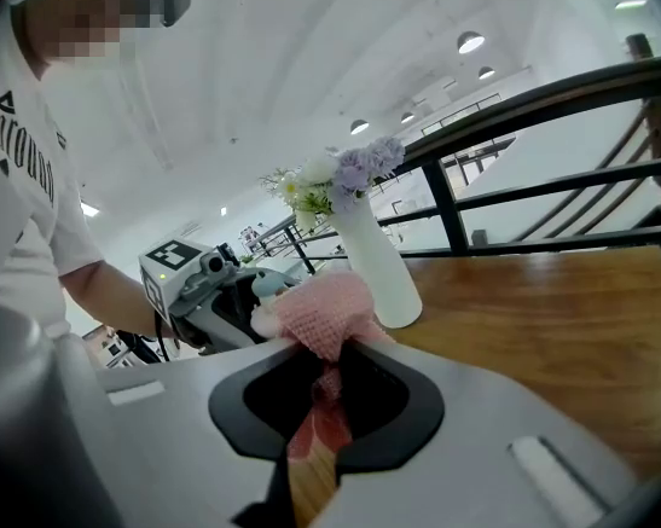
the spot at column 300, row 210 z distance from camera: 25.6 centimeters
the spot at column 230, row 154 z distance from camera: 359.2 centimeters
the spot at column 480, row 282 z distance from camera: 29.8 centimeters
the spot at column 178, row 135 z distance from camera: 240.7 centimeters
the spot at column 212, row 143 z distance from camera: 325.9 centimeters
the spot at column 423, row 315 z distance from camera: 32.5 centimeters
